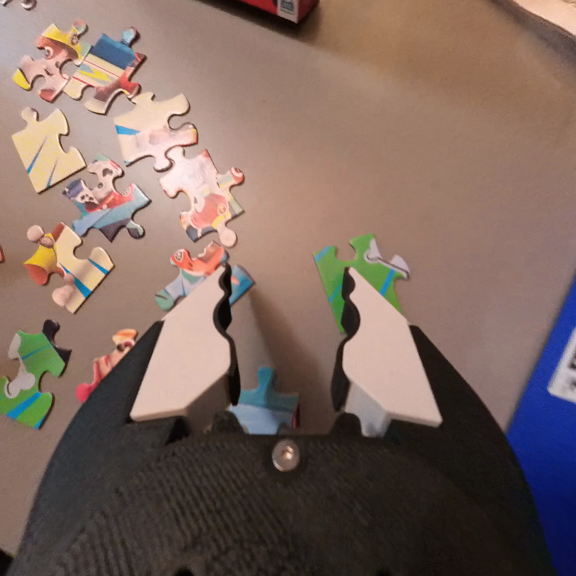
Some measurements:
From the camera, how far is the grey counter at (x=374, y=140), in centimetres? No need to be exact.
about 17 cm
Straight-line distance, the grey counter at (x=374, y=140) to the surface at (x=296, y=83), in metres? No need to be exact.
about 0.07 m
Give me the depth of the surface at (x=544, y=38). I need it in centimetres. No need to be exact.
about 17 cm
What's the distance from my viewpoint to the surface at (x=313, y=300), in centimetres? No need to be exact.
about 17 cm
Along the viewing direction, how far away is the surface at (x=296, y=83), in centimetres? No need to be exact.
about 18 cm
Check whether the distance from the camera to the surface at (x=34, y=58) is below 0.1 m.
no
